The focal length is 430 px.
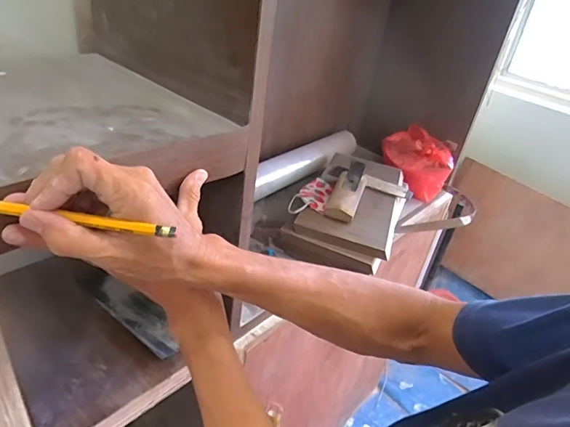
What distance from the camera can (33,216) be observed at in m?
0.265

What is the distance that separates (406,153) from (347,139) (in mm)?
167

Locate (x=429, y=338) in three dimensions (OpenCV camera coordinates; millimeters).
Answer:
(133, 115, 393)

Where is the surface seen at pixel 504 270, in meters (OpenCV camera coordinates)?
(1.070, 0.278, 2.069)

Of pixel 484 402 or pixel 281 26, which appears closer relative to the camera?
pixel 484 402

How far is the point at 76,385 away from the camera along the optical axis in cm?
51.7

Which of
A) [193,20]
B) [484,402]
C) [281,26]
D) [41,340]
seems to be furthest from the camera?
[281,26]

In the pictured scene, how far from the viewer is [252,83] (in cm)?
43.0

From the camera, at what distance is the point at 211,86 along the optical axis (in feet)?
1.550

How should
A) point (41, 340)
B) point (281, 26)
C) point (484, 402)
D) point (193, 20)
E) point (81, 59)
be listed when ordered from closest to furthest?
point (484, 402) → point (193, 20) → point (41, 340) → point (81, 59) → point (281, 26)

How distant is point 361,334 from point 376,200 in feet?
1.682

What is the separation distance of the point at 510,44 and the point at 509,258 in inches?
47.04

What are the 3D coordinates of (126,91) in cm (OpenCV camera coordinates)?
(-19.0, -14.7, 51.0)

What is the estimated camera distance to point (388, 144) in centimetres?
109.4

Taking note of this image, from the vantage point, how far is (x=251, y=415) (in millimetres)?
355

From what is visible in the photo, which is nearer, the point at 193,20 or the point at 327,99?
the point at 193,20

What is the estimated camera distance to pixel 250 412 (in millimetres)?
355

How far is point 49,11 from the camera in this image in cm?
62.7

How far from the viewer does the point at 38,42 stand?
0.636 meters

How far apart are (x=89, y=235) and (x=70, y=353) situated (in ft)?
1.134

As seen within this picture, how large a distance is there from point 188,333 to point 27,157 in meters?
0.193

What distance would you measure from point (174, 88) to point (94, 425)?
40.9cm

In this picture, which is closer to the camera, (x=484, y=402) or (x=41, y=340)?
(x=484, y=402)
